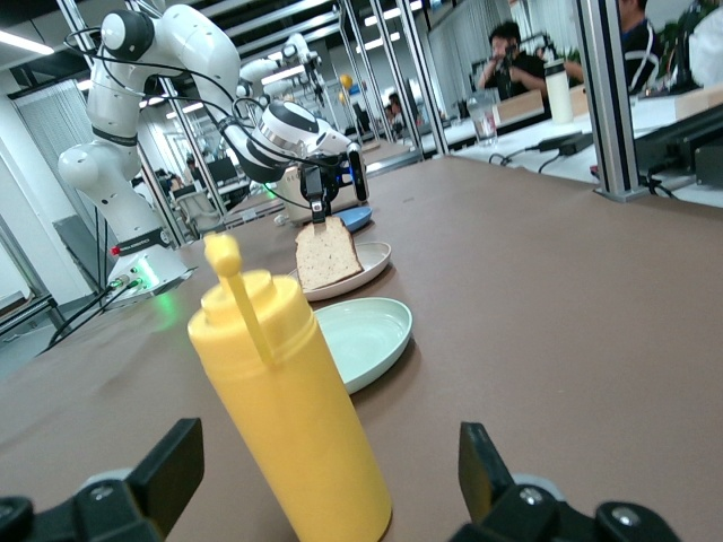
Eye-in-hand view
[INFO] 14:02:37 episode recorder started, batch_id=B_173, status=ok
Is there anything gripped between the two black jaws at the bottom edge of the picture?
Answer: No, the two black jaws are open with nothing gripped between them.
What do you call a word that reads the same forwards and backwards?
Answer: A palindrome
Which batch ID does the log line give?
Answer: B_173
Would you say the yellow squeeze bottle near <290, 413> or point <519, 281> is farther from the camera?
Answer: Point <519, 281>.
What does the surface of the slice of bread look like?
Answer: It is pale and dotted with small dark specks, with a browner crust around the edge.
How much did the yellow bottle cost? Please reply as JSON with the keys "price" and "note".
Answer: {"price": null, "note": "The photo doesn't show what the bottle cost, so I can't tell."}
